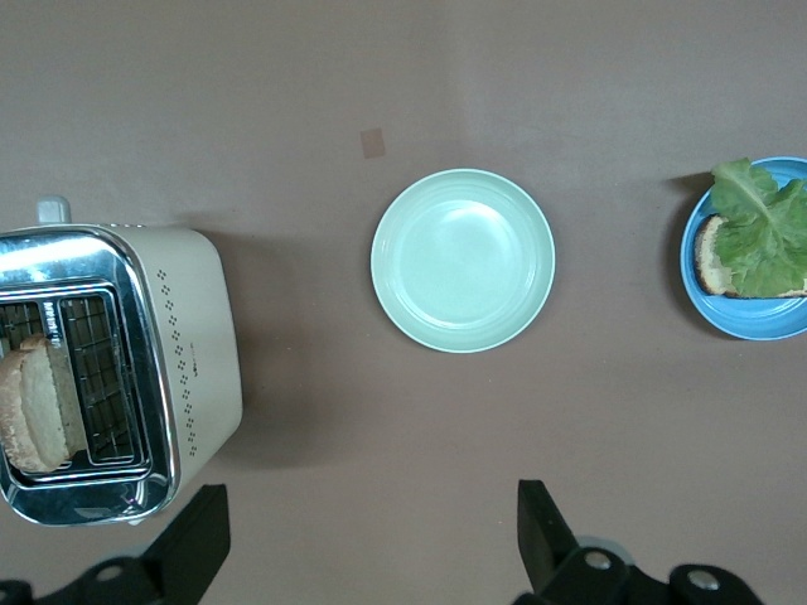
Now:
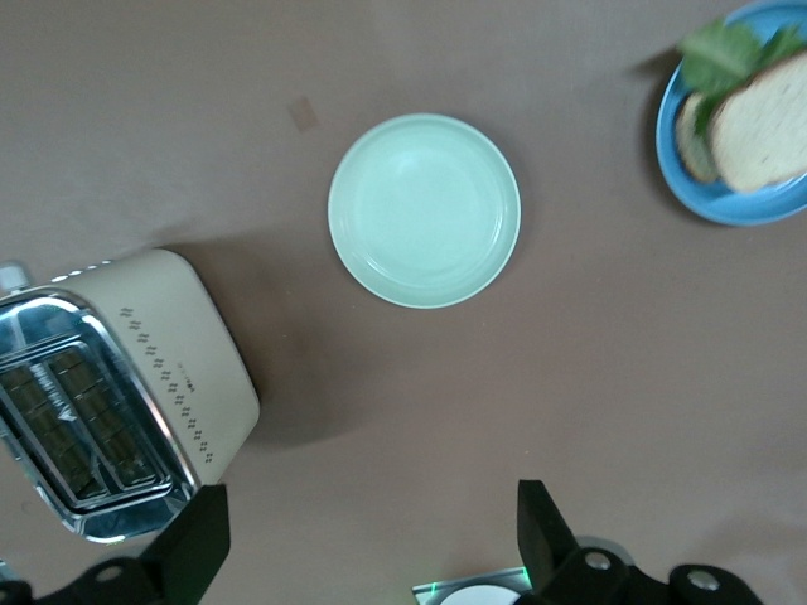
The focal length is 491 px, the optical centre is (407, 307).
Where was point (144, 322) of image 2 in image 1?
[173, 290]
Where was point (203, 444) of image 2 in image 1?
[192, 434]
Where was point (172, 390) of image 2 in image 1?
[180, 367]
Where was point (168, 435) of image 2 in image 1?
[165, 413]
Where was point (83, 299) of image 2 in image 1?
[127, 247]
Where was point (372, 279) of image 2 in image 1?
[396, 311]
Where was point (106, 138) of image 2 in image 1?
[173, 112]
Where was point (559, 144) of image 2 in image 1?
[595, 229]
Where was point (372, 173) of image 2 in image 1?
[423, 211]
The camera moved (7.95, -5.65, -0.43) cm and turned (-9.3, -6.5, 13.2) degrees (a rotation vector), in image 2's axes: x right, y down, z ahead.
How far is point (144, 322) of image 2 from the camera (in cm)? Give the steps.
Same point in image 1: (173, 290)
Lens distortion: small
Without the rotation = (173, 290) rotated by (9.3, 6.5, -13.2) degrees = (229, 259)
Disparity in x = 229 - 144 = 85 px
Pixels from centre = 229 - 407 = -178 px
Depth = (focal length × move right - pixels from centre × move ahead) / disparity = (491 × 7.95 - (-178) × (-0.43)) / 85 = (3903.45 - 76.54) / 85 = 3826.91 / 85 = 45.0 cm
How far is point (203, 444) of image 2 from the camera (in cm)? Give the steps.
Same point in image 1: (192, 434)
Lens distortion: small
Without the rotation = (192, 434) rotated by (9.3, 6.5, -13.2) degrees = (284, 385)
Disparity in x = 284 - 203 = 81 px
Pixels from centre = 284 - 407 = -123 px
Depth = (focal length × move right - pixels from centre × move ahead) / disparity = (491 × 7.95 - (-123) × (-0.43)) / 81 = (3903.45 - 52.89) / 81 = 3850.56 / 81 = 47.5 cm
